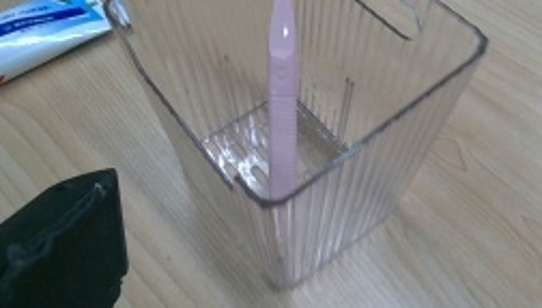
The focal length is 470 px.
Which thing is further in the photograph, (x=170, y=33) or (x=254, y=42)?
(x=254, y=42)

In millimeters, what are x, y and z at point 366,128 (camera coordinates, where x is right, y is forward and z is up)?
(47, 227, 13)

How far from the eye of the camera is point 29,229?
0.068 meters

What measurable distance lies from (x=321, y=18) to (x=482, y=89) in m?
0.126

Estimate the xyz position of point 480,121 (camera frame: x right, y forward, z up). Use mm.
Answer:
(123, 267, 19)

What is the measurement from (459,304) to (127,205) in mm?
173

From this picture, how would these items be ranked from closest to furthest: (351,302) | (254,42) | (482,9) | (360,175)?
1. (360,175)
2. (351,302)
3. (254,42)
4. (482,9)

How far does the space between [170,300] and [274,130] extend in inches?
3.74

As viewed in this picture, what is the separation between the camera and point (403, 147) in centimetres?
16.1

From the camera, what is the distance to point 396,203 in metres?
0.227

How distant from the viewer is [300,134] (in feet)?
0.878

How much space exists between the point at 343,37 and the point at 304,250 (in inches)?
3.79

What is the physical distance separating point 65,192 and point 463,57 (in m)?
0.129

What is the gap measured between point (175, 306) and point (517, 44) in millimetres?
264

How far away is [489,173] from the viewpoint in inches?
9.80

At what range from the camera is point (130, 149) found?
270mm

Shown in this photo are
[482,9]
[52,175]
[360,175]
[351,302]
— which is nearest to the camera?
[360,175]

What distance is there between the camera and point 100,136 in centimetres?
27.6

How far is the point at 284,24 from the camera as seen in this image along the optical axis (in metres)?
0.195

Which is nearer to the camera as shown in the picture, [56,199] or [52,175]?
[56,199]

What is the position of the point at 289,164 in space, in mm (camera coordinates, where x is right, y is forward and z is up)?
(9, 209, -5)

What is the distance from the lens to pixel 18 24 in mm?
296
